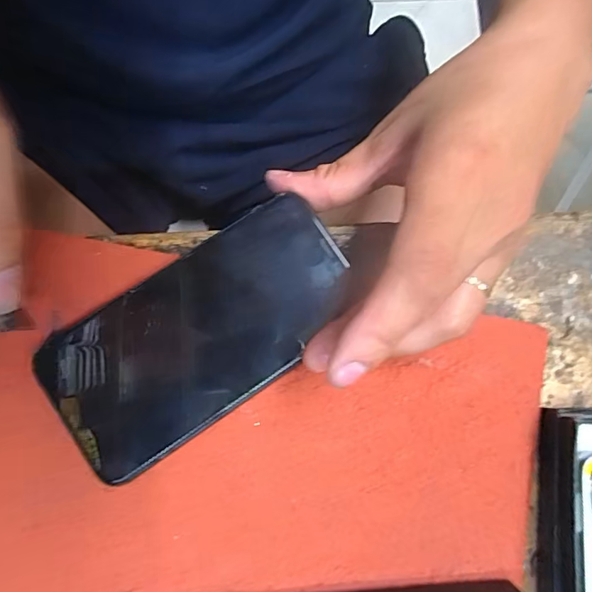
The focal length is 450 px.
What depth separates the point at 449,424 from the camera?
20.6 centimetres

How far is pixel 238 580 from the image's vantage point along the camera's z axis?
7.50 inches

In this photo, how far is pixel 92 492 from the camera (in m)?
0.19

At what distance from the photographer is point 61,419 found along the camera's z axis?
0.19 meters

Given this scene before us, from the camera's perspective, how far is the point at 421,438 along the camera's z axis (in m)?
0.20

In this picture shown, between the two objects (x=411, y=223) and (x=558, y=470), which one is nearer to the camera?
(x=411, y=223)

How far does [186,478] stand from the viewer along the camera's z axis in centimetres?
19.6

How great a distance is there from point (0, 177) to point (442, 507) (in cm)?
22.4

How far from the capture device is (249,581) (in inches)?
7.51

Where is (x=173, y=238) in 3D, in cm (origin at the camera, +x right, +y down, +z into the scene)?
(-5.9, -2.8, 21.7)

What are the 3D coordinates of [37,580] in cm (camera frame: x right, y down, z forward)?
(-10.8, 11.9, 18.6)

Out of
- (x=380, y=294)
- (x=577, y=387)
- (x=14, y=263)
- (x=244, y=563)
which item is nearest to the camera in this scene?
(x=380, y=294)

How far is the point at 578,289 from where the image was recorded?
0.22 meters

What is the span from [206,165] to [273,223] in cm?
20.6

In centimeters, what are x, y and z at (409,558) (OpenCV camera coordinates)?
(5.0, 11.6, 19.7)

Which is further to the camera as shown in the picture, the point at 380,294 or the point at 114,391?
the point at 114,391

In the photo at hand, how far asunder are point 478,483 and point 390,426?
4.6cm

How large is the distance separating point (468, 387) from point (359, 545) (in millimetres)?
86

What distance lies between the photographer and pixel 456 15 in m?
1.03

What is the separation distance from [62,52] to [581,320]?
1.112 feet

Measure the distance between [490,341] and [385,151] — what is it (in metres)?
0.10

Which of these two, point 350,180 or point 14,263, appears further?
point 350,180

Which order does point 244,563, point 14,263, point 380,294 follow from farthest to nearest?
point 244,563
point 14,263
point 380,294
